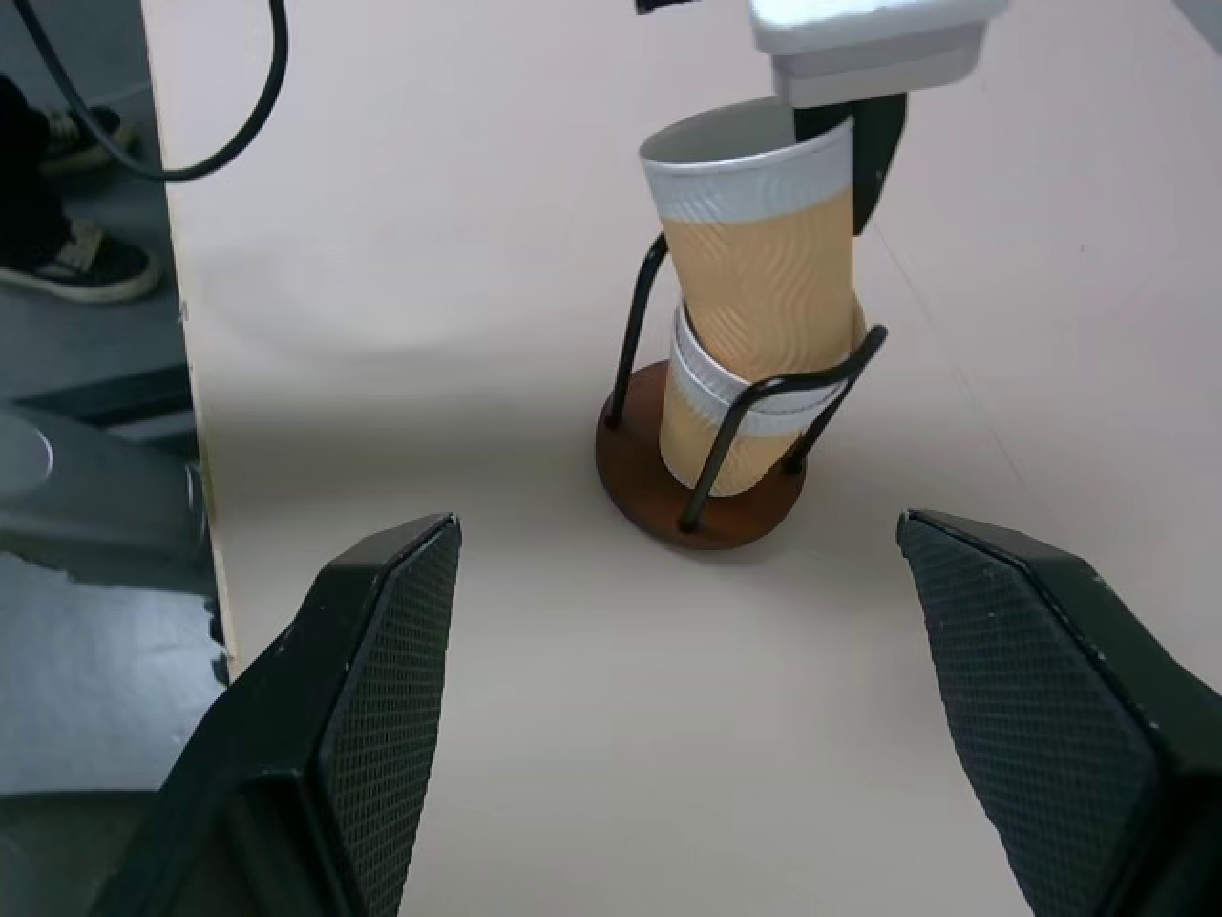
How wide should I open the fingers to get around the paper cup at pixel column 753, row 201, in cm? No need to be exact. Tell me briefly. The paper cup at pixel column 753, row 201 measures 6 cm across.
Need the paper cup at pixel column 753, row 201's length. Answer in cm. No need to be exact. Tell me briefly. At full length, the paper cup at pixel column 753, row 201 measures close to 9 cm.
How far is the holder from me, looking through this camera, in cm? No need to be exact. Tell me briefly. Looking through the camera, the holder is about 34 cm away.
